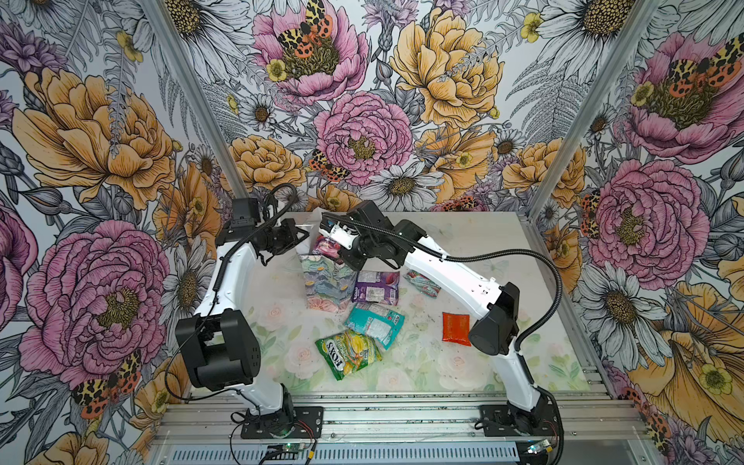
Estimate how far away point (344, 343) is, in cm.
85.5
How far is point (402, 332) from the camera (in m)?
0.912
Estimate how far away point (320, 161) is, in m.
1.083
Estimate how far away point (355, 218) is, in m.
0.625
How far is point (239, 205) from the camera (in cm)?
66.8
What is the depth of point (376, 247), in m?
0.608
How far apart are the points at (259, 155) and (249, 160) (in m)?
0.044
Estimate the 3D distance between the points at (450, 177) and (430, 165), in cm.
10.4
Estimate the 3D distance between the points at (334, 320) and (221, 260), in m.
0.480
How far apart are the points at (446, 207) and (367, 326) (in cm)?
64.9
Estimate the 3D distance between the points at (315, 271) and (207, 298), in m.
0.346
